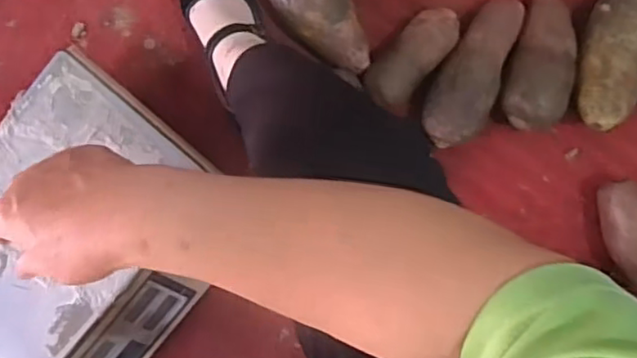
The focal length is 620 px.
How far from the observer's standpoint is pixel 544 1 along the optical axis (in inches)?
28.87

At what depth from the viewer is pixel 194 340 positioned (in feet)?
2.55

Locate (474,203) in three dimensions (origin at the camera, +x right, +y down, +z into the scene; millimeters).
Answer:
(186, 29, 790)

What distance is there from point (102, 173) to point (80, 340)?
453 millimetres

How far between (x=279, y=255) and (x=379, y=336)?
57mm

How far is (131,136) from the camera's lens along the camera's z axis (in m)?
0.67

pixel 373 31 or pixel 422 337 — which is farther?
pixel 373 31

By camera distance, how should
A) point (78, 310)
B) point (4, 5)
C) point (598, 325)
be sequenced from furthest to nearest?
point (4, 5)
point (78, 310)
point (598, 325)

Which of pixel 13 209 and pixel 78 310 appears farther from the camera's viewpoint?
pixel 78 310

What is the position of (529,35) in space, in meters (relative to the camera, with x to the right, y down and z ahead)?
(0.231, -0.161, 0.719)

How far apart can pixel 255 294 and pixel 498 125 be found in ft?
1.81

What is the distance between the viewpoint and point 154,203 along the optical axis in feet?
0.95

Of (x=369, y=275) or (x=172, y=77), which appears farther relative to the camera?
(x=172, y=77)

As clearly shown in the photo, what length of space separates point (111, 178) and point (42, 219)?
1.71 inches

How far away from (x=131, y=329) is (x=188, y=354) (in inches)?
3.64

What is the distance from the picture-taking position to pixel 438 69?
747mm

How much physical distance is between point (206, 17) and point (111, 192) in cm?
45.5

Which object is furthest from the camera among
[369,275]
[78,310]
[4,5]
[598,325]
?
[4,5]

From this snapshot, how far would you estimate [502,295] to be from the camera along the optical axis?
0.28 m

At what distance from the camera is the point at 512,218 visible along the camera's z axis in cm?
78.9

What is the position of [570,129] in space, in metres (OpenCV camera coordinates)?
(0.292, -0.060, 0.774)

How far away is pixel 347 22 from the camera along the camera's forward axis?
27.94 inches

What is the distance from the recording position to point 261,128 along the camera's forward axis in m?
0.57
